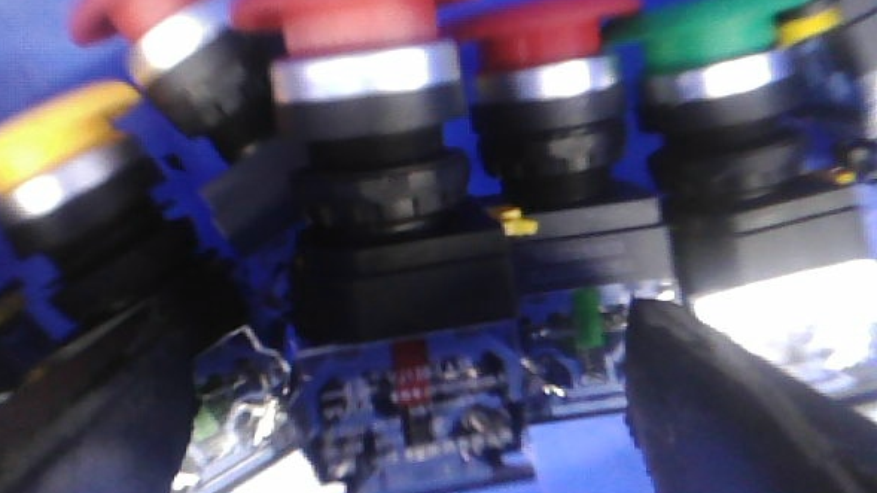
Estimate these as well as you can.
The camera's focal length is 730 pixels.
Prompt: Would you say the upright red mushroom-capped push button near x=356, y=17 is less than 4 cm from the gripper's fingertips? Reply YES or NO.
Response: NO

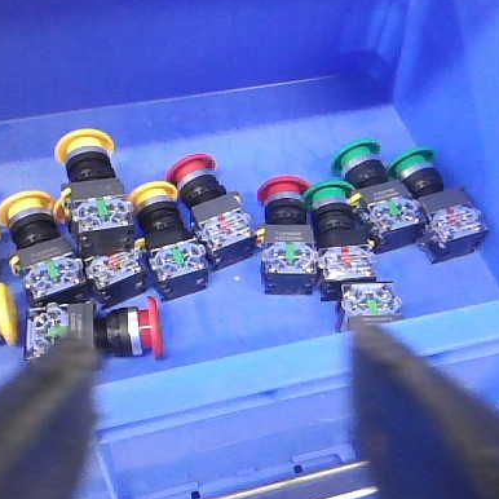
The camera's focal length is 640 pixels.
Prompt: Would you say the tall yellow button near x=84, y=151 is less than 40 cm from the gripper's fingertips? Reply YES or NO.
Response: YES

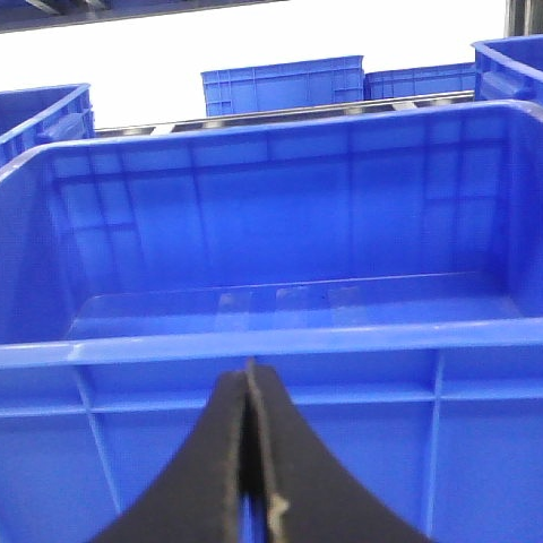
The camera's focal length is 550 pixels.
Prompt: Would you say the empty box near x=216, y=351 is less than 4 cm from the gripper's fingertips? Reply YES or NO.
Response: NO

